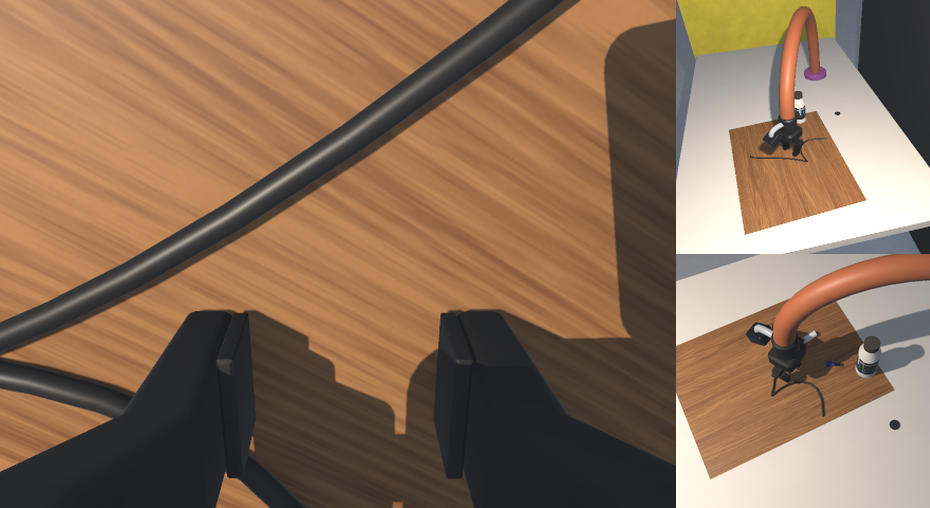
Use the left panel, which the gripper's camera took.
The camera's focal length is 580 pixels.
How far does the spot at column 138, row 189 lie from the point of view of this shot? 8.7 centimeters
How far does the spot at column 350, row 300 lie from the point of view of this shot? 9.5 centimeters
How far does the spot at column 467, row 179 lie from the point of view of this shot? 8.7 centimeters
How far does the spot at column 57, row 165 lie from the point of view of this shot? 8.6 centimeters
